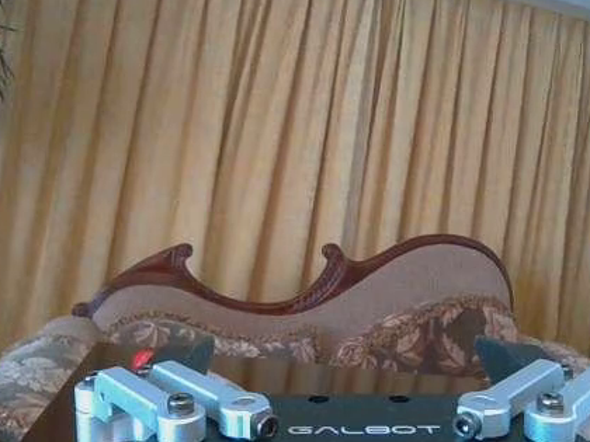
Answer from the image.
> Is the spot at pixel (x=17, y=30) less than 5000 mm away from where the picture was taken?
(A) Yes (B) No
A
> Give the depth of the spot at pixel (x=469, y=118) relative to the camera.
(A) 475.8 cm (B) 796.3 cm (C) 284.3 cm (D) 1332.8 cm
C
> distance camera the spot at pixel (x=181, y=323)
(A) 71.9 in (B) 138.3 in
A
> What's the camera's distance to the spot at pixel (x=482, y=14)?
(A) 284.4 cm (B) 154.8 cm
A
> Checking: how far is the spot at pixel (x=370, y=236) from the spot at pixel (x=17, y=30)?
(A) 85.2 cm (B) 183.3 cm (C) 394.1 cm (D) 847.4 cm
B
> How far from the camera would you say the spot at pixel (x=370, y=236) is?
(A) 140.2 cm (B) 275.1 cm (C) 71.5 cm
B
